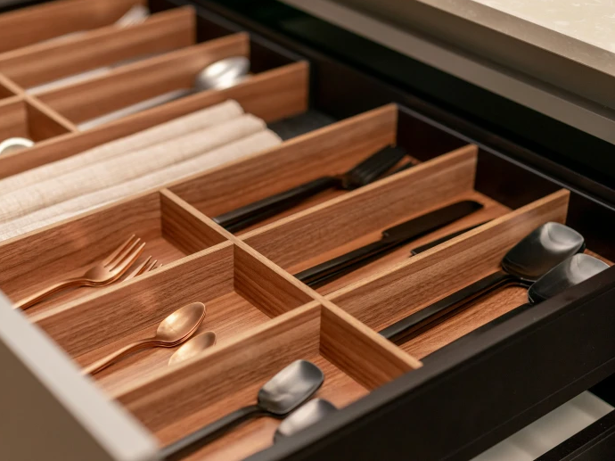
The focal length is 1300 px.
**From where the camera stands, is pixel (280, 109) or the rolled white napkin at (90, 179) closer?**
the rolled white napkin at (90, 179)

**From where the camera stands, is the silver spoon at (201, 82) or the copper spoon at (161, 337) closer?**
the copper spoon

**From where the camera stands, is the black knife at (388, 242) or pixel (386, 360) closer?**
pixel (386, 360)

**Pixel (313, 375) — depth? Report lengths in millimeters.**
877 mm

**Is it more than 400 mm from the camera to the copper fork at (94, 273)? (yes/no)**
yes

